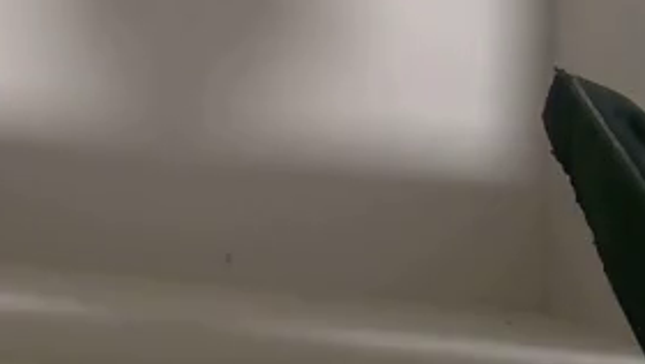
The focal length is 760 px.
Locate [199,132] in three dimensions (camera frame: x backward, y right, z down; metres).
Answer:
(-0.371, -0.062, -0.025)

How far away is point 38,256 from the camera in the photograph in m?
0.363

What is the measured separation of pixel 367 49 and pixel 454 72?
0.145 ft

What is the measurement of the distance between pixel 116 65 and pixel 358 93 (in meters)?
0.122

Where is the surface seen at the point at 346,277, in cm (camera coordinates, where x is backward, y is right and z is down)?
(-37.9, 1.0, 4.6)

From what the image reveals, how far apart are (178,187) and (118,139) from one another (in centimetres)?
3.8

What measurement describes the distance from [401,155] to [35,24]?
0.195 m

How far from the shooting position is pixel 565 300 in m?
0.361

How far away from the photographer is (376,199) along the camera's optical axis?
0.379 metres

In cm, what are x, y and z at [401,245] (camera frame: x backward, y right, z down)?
(-38.1, 3.7, 3.0)

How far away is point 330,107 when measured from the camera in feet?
1.234

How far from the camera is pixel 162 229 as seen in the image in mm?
371

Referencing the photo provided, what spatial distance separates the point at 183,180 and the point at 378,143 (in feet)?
0.322

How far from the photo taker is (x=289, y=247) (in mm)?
377

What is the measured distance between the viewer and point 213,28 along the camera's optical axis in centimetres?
37.2

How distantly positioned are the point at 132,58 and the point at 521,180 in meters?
0.200

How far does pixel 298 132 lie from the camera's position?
375mm

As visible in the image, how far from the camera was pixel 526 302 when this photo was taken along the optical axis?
0.386 meters
